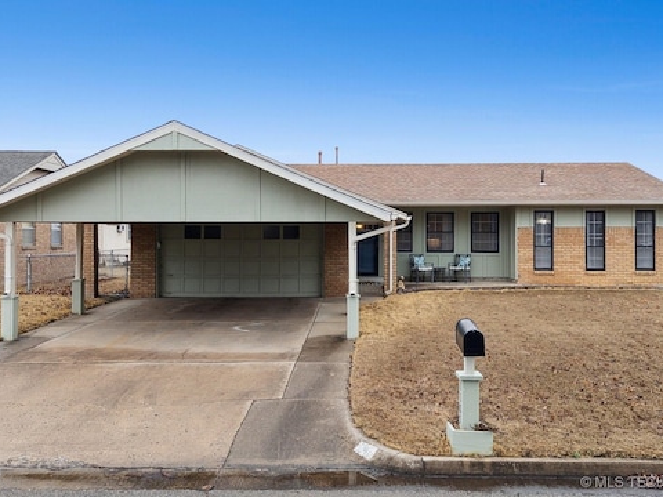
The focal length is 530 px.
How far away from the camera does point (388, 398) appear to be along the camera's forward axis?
21.0 feet

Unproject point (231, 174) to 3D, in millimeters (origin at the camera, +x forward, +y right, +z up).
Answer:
(9874, -1848, 1366)

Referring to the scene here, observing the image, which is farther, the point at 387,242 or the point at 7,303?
the point at 387,242

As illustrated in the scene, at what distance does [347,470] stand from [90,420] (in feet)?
10.2

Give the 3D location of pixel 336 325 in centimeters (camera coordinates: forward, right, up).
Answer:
(1141, 11, -165)

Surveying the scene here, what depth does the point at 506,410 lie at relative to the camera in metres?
5.85

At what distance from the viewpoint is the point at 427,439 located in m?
5.09

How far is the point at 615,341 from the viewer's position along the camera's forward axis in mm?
9140

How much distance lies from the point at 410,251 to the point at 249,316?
6665mm

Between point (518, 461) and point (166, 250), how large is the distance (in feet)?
44.2

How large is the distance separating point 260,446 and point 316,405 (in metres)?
1.23

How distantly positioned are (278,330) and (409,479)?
6763mm

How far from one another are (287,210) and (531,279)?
9572 millimetres

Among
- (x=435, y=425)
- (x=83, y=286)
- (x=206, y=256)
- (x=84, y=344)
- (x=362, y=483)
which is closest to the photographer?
(x=362, y=483)

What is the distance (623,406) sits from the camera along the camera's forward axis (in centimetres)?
593

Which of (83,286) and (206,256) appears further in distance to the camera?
(206,256)

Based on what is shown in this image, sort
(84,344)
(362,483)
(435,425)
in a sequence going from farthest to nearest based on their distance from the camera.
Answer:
1. (84,344)
2. (435,425)
3. (362,483)

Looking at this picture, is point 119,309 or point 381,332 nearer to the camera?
point 381,332

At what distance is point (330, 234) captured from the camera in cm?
1581

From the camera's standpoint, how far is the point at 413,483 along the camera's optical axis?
175 inches

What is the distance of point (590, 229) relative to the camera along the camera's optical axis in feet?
53.3

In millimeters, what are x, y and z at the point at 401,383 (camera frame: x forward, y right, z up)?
(7011, 927, -1788)

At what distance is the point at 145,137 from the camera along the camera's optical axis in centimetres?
955
